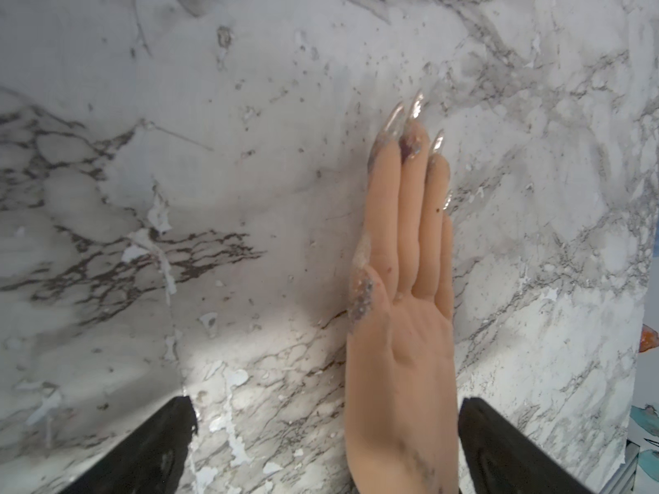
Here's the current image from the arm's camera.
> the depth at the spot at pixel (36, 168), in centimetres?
~7.8 centimeters
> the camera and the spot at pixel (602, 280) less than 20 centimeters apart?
no
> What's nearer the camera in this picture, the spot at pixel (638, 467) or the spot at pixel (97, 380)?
the spot at pixel (97, 380)
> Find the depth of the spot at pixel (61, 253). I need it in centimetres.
~8.3 centimeters
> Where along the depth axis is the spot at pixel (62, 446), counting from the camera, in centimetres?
~8.8 centimeters
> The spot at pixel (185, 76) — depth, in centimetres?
~9.5 centimeters
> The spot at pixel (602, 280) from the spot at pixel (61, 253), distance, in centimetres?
~46.4 centimeters
